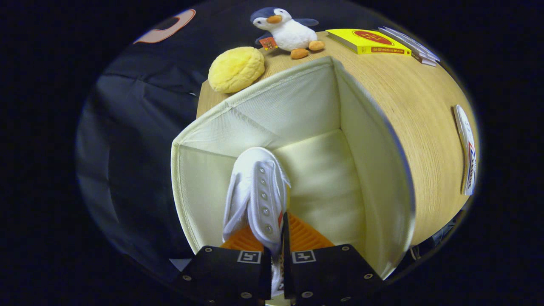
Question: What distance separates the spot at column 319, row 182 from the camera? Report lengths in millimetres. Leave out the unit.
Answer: 215

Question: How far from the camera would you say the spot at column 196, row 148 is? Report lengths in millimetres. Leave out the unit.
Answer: 155

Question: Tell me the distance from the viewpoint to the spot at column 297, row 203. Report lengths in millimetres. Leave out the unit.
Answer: 229

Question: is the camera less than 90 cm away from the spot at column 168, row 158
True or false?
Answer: true

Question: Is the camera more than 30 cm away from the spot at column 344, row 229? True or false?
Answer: false

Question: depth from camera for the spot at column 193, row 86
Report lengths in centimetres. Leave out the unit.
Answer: 60.7

